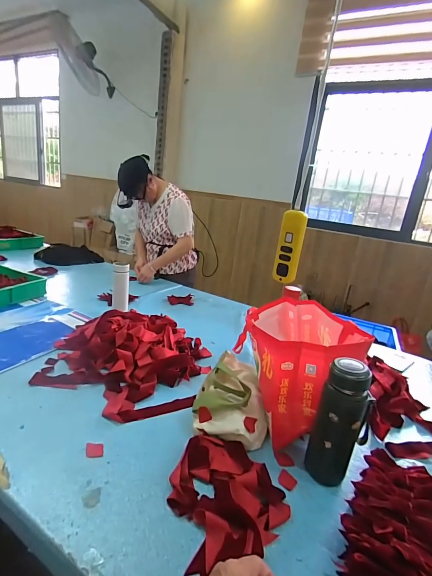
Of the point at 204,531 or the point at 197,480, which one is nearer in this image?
the point at 204,531

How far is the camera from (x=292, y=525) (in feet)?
1.714

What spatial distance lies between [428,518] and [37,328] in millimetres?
1175

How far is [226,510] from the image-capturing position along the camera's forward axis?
511 millimetres

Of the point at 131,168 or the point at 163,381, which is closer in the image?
the point at 163,381

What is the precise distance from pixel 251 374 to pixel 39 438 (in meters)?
0.501

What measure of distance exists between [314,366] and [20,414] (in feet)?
2.210

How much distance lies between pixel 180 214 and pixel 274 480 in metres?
1.394

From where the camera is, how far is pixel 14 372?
0.835 m

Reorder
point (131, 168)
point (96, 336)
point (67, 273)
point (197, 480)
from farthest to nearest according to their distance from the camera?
point (67, 273) → point (131, 168) → point (96, 336) → point (197, 480)

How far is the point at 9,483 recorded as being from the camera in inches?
21.33

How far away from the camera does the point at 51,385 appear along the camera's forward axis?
80.8 cm

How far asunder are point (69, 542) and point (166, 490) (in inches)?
6.48

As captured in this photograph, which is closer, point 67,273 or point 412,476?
point 412,476

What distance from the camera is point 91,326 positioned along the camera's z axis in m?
1.055

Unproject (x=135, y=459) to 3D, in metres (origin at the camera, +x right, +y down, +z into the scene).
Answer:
(-0.165, 0.350, 0.619)

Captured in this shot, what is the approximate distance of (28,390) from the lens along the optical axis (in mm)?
779

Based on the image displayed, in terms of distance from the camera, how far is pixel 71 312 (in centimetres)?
124.1

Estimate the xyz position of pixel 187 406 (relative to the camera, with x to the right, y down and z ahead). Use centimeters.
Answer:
(-7.4, 30.3, 77.5)

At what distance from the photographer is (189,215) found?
1.716m

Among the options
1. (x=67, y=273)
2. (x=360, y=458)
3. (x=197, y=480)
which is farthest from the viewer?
(x=67, y=273)

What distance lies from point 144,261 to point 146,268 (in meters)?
0.151

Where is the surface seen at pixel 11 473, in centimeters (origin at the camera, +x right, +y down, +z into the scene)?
(-37.9, 34.3, 56.3)
